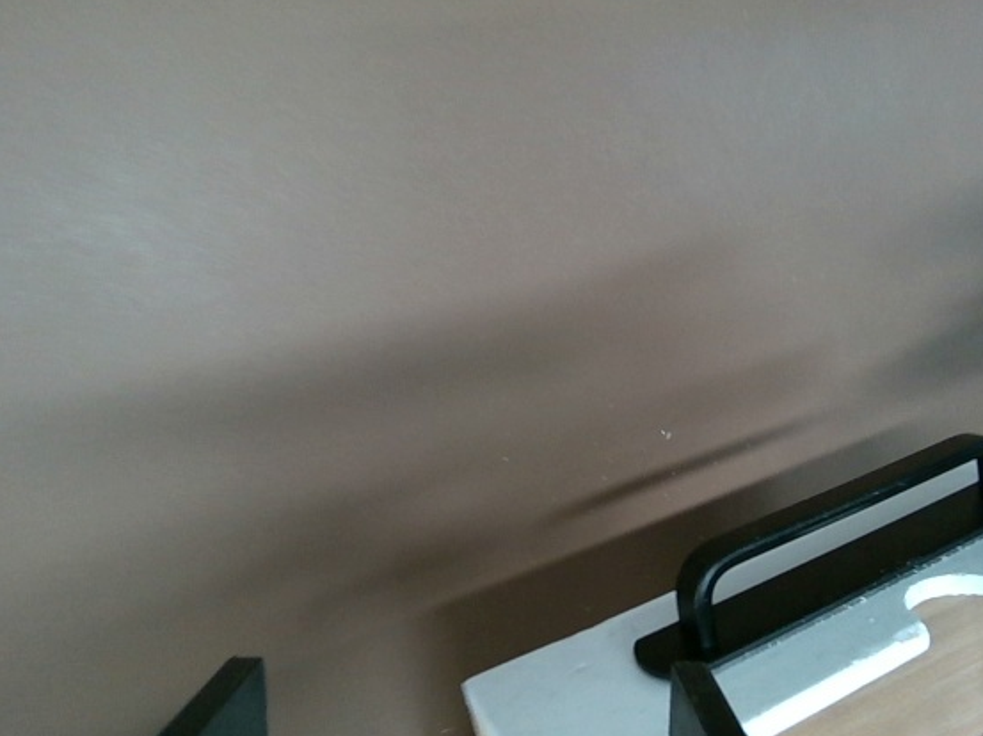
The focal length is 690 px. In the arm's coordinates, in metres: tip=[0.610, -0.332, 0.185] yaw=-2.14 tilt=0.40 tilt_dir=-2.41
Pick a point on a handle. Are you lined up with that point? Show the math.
Handle: pixel (873, 488)
Spot straight below the gripper: (345, 475)
Gap right in the image ≈ 0.184 m
Gap up in the image ≈ 0.008 m
Image right, in the arm's axes = (cos(yaw), sin(yaw)) = (cos(-2.14), sin(-2.14)) = (-0.539, -0.842)
Image up, in the arm's axes = (-sin(yaw), cos(yaw)) = (0.842, -0.539)
Move = gap right × image right + gap up × image up = 0.184 × (-0.539, -0.842) + 0.008 × (0.842, -0.539) = (-0.092, -0.159) m
Goal = tip + move = (0.610, -0.332) + (-0.092, -0.159) = (0.518, -0.491) m
Distance to move = √((-0.092)² + (-0.159)²) = 0.184 m
Lined up (within 0.02 m)? 0.184 ≥ 0.02, so no
